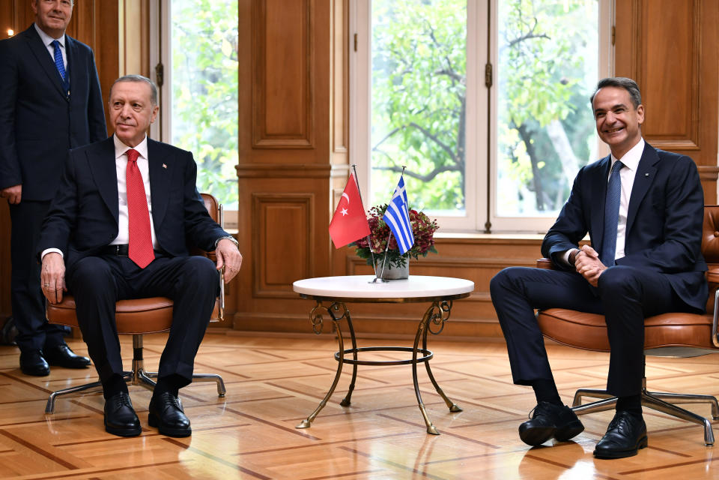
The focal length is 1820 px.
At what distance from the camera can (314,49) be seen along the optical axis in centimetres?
1075

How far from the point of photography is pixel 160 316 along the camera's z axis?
6.58m

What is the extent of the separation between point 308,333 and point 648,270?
5.01 m

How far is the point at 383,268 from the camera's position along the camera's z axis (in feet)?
23.0

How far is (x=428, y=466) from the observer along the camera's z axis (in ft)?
18.2

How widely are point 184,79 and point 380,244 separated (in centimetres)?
520

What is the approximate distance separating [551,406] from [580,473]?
0.68 m

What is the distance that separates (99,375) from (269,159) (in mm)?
4554

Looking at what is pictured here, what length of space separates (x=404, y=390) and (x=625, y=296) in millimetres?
2227

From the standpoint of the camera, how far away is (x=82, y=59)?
8.91 meters

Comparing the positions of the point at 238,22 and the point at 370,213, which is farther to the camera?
the point at 238,22

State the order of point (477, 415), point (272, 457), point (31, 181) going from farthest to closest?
1. point (31, 181)
2. point (477, 415)
3. point (272, 457)

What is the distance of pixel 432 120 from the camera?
36.9 ft

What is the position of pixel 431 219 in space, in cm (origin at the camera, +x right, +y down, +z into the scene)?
(45, -13, 1133)

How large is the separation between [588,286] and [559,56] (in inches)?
179

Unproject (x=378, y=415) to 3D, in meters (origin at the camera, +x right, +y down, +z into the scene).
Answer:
(0.07, 0.67, 6.94)

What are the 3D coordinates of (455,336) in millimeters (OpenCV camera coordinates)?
(561, 561, 10609)

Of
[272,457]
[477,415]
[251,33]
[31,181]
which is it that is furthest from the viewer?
[251,33]

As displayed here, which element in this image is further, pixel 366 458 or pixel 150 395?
pixel 150 395

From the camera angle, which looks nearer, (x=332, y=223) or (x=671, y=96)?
(x=332, y=223)

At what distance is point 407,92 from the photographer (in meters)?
11.3

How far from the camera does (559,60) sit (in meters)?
10.9

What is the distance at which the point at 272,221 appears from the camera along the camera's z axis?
10.9m
